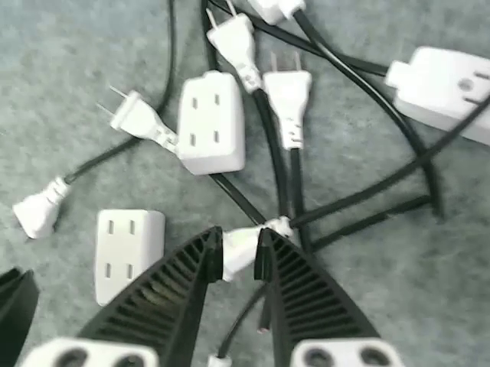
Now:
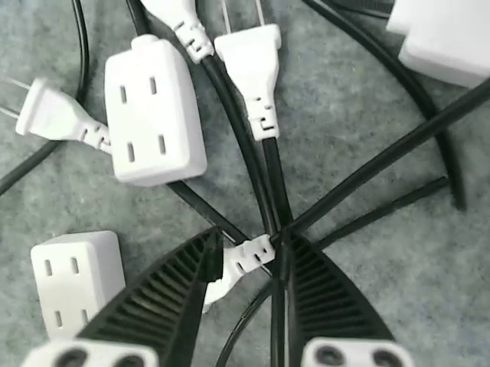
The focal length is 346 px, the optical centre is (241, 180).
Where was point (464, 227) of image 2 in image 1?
[442, 237]
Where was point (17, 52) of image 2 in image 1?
[119, 75]
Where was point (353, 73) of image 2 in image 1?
[360, 113]
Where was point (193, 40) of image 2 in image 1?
[249, 76]
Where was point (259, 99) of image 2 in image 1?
[291, 119]
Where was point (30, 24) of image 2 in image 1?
[133, 58]
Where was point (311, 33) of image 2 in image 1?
[333, 83]
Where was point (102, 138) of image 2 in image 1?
[169, 139]
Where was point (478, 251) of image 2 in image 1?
[454, 259]
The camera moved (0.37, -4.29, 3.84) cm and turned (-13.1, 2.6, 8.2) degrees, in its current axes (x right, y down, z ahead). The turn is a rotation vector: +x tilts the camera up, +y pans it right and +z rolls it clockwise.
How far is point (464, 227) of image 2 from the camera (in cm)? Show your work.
In image 1: (442, 237)
Lens distortion: small
With the camera's turn undone = (442, 237) rotated by (13.1, -2.6, -8.2) degrees = (421, 130)
Shift in y = 130 - 227 = -97 px
Pixels from centre = 130 - 180 = -50 px
Depth = (focal length · move down - pixels from centre · move ahead) / shift = (346 · (-4.29) - (-50) · 3.84) / (-97) = (-1484.34 - (-192)) / (-97) = -1292.34 / (-97) = 13.3 cm
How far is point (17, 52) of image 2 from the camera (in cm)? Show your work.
In image 1: (119, 75)
Lens distortion: small
With the camera's turn undone = (119, 75) rotated by (13.1, -2.6, -8.2) degrees = (66, 1)
Shift in y = 1 - 52 = -51 px
Pixels from centre = 1 - 180 = -179 px
Depth = (focal length · move down - pixels from centre · move ahead) / shift = (346 · (-4.29) - (-179) · 3.84) / (-51) = (-1484.34 - (-687.36)) / (-51) = -796.98 / (-51) = 15.6 cm
